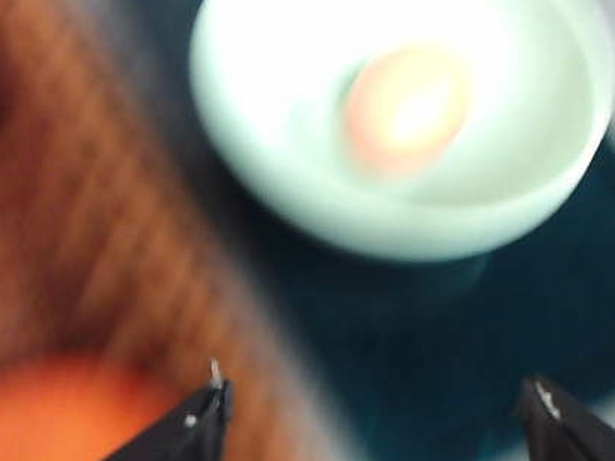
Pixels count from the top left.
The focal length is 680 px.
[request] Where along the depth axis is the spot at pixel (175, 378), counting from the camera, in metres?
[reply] That's 0.199 m.
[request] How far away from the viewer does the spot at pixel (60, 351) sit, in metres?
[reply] Roughly 0.233 m.
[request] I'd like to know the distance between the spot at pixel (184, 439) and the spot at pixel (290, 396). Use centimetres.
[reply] Roughly 13.9 cm.
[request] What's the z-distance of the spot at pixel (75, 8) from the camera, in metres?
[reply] Approximately 0.289 m.
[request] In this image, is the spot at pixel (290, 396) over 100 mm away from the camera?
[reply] yep
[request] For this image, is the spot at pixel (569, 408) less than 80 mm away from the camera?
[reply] nope
